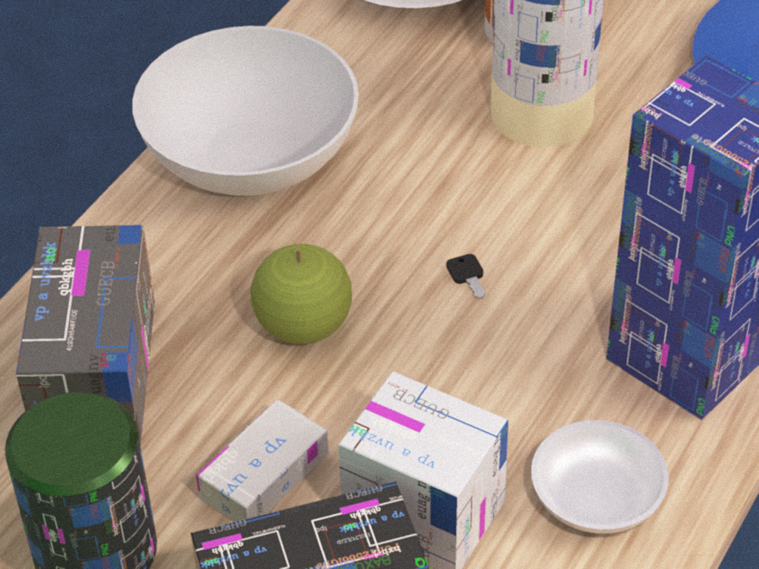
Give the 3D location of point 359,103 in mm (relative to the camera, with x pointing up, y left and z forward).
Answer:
(136, 15, 1387)

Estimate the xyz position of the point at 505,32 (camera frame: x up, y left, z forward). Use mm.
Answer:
(175, -88, 1293)

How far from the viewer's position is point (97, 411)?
1.045 m

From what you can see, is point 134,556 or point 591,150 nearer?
point 134,556

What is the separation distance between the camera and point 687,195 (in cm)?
106.0

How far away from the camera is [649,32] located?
1438 mm

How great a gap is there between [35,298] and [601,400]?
1.191 feet

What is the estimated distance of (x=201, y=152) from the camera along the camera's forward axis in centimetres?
134.5

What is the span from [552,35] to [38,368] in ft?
1.390

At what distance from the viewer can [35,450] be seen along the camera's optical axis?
1026 mm

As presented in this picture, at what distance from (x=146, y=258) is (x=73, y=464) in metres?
0.225

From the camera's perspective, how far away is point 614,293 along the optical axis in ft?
3.811

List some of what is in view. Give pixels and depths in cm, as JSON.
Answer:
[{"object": "key", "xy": [467, 273], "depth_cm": 126.0}, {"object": "box", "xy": [89, 316], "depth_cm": 114.4}]

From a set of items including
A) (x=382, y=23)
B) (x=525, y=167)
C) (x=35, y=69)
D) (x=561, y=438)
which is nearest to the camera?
(x=561, y=438)

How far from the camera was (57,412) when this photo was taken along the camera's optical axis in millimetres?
1045

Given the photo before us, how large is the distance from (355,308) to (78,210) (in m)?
1.119

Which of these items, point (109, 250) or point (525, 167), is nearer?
point (109, 250)

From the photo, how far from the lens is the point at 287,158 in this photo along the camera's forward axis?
1341 millimetres
